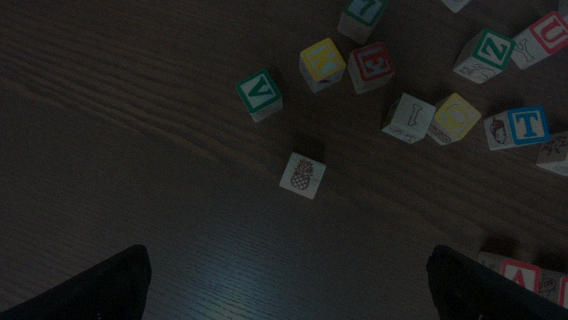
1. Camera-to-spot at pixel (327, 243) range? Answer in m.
0.256 m
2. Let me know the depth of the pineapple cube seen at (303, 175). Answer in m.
0.232 m
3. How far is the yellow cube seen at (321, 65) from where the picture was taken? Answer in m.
0.242 m
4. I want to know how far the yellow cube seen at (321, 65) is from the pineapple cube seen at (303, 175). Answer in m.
0.094 m
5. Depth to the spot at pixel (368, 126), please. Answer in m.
0.267 m
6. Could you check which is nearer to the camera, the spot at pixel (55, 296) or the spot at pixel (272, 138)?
the spot at pixel (55, 296)
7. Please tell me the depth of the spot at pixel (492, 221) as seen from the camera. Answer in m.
0.255 m
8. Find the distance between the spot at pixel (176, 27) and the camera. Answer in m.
0.282 m
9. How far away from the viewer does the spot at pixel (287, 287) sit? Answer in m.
0.252 m
